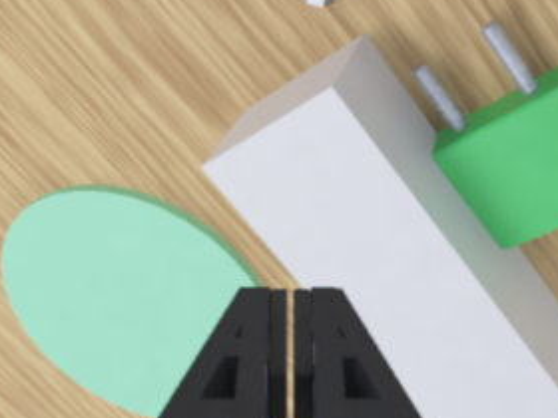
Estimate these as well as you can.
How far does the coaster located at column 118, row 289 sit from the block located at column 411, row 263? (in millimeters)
Approximately 119 mm.
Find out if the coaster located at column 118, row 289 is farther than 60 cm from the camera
No.
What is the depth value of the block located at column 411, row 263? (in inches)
7.5 in, roughly.
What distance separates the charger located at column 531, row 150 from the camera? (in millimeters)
Estimated at 182 mm.
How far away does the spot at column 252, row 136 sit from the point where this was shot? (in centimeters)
The spot at column 252, row 136 sits about 18.4 cm away.
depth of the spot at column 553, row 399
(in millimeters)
Looks like 199 mm.
